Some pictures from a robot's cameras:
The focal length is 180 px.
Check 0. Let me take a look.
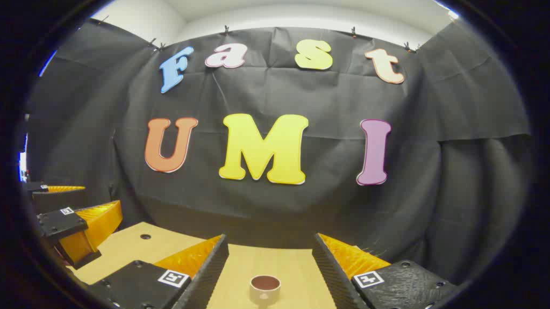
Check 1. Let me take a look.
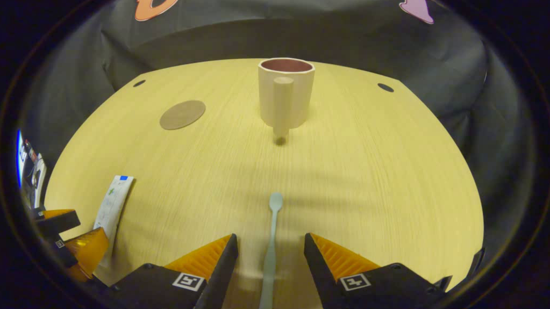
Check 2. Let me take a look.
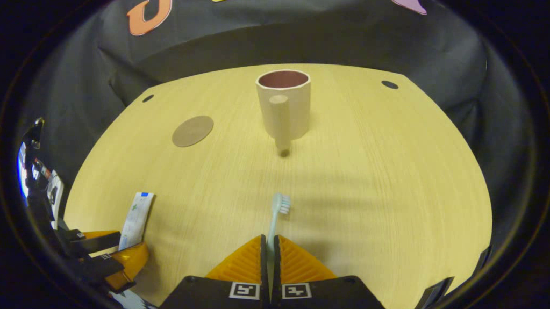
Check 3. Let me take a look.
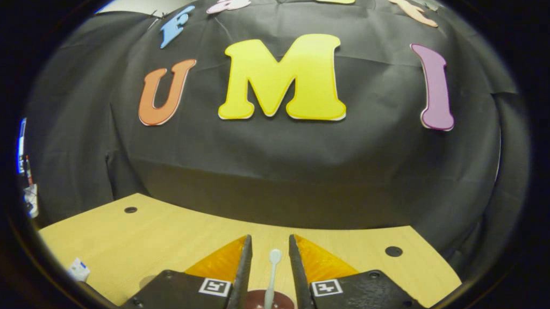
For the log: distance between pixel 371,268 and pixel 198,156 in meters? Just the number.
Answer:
0.579
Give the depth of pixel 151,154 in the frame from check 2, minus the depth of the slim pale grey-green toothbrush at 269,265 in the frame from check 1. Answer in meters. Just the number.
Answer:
0.160
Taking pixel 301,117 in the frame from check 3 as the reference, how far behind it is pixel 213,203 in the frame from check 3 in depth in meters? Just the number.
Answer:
0.091
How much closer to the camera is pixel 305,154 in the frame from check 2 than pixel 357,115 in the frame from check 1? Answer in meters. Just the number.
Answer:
0.039
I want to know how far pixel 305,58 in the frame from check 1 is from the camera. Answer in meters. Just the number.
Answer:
0.495
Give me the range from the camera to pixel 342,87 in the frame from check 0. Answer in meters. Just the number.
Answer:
0.718
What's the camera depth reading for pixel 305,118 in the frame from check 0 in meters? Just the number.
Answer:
0.694
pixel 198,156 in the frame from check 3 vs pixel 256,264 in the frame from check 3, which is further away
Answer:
pixel 198,156 in the frame from check 3
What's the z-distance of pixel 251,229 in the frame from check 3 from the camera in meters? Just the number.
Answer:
0.446
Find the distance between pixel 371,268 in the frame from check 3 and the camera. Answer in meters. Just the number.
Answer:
0.257
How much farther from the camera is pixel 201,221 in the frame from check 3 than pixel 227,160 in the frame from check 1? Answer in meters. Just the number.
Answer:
0.238
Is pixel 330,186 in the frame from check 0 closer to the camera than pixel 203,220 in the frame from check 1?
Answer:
No.
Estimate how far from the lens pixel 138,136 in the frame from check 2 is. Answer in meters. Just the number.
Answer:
0.345
